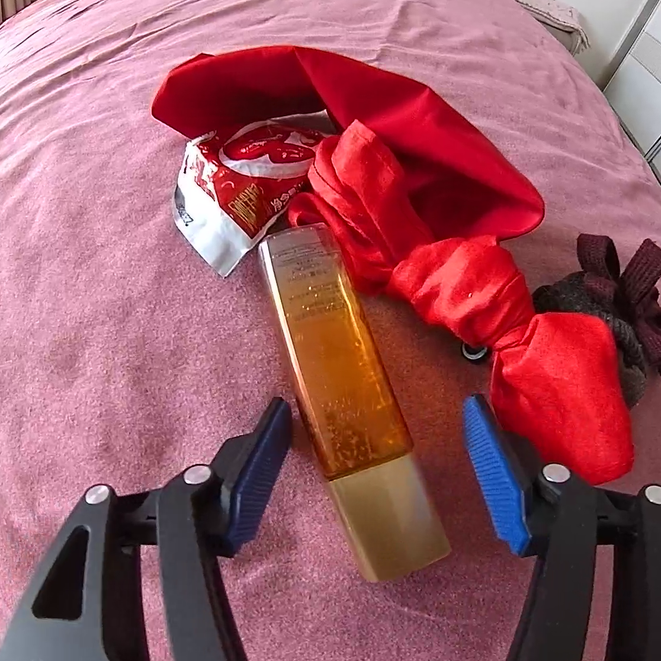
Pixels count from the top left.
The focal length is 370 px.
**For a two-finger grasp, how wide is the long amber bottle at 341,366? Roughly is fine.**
28 mm.

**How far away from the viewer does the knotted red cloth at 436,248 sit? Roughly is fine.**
122 mm.

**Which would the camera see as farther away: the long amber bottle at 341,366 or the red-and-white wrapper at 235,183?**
The red-and-white wrapper.

